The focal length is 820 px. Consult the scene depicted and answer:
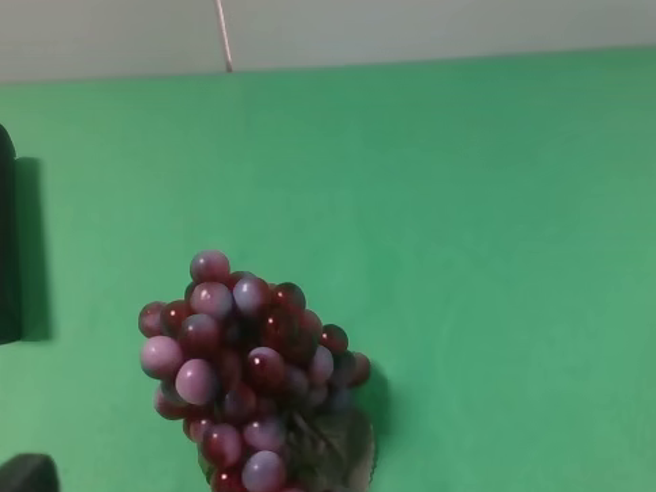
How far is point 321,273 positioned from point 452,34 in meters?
0.26

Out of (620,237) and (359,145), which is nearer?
(620,237)

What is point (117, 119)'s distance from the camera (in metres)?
0.62

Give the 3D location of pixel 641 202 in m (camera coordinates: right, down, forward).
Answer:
(0.203, -0.028, 0.534)

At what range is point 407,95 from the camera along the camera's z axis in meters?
0.63

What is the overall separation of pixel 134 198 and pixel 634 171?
336 millimetres

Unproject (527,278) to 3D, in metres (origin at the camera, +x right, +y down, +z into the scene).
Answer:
(0.119, 0.019, 0.491)

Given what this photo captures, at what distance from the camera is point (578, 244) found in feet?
1.67

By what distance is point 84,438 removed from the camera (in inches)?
16.83

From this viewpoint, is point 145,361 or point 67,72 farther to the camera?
point 67,72

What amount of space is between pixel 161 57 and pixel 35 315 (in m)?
0.25

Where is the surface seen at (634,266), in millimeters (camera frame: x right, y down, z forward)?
(184, 12, 493)

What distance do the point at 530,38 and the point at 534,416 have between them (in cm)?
35.0

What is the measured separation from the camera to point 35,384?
1.490 feet

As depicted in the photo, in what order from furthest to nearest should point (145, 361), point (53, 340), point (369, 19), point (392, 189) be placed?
point (369, 19), point (392, 189), point (53, 340), point (145, 361)

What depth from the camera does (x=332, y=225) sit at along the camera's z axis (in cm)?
53.2

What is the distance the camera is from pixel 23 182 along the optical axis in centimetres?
57.8

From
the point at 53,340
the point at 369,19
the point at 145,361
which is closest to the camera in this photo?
the point at 145,361

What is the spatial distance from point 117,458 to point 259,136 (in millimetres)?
269

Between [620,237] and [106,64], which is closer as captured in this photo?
[620,237]

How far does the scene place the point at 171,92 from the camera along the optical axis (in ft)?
2.12

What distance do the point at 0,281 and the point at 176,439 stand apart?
0.470 ft

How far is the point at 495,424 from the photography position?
1.374 ft
